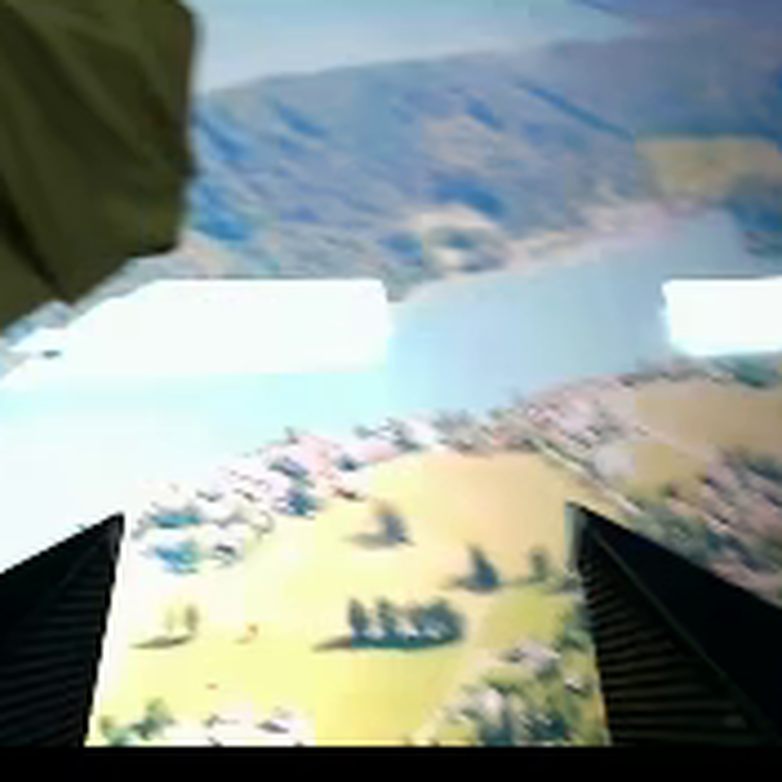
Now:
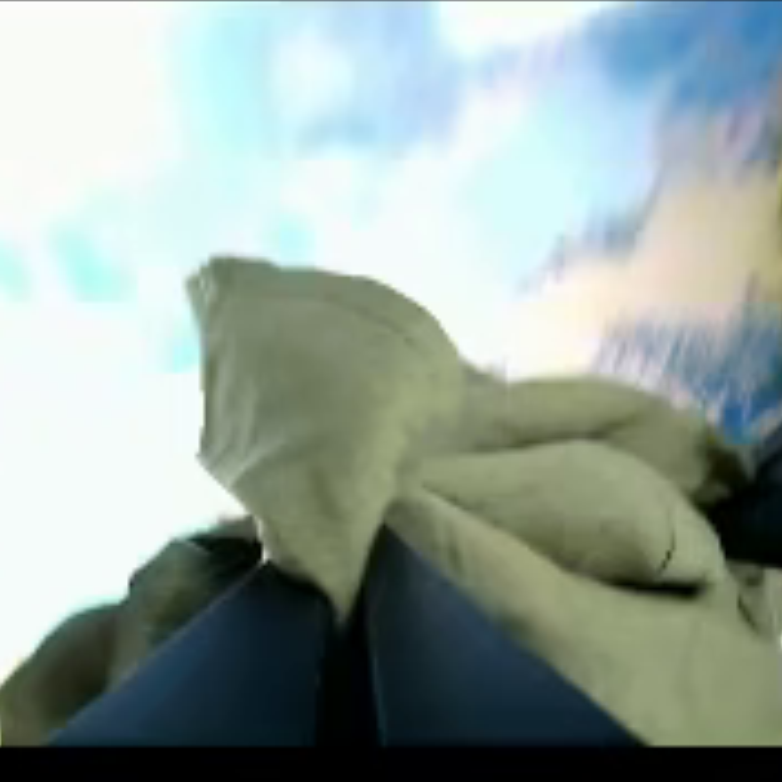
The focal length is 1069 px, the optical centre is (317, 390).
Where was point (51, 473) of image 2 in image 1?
[146, 330]
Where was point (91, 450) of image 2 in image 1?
[188, 326]
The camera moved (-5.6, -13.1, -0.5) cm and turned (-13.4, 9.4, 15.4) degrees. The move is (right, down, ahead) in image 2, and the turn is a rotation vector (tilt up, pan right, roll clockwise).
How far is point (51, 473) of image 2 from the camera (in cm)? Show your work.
Same point in image 1: (146, 330)
Lens distortion: small
With the camera's turn undone = (146, 330) rotated by (13.4, -9.4, -15.4) degrees = (-95, 143)
Disparity in y = 143 − 473 = -330 px
Pixels from centre = 143 − 390 = -247 px
Depth = (focal length × move down − pixels from centre × move ahead) / disparity = (1069 × (-13.1) − (-247) × (-0.5)) / (-330) = (-14003.9 − 123.5) / (-330) = -14127.4 / (-330) = 42.8 cm
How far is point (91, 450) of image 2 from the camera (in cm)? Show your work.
Same point in image 1: (188, 326)
Lens distortion: small
With the camera's turn undone = (188, 326) rotated by (13.4, -9.4, -15.4) degrees = (-51, 127)
Disparity in y = 127 − 450 = -323 px
Pixels from centre = 127 − 390 = -263 px
Depth = (focal length × move down − pixels from centre × move ahead) / disparity = (1069 × (-13.1) − (-263) × (-0.5)) / (-323) = (-14003.9 − 131.5) / (-323) = -14135.4 / (-323) = 43.8 cm
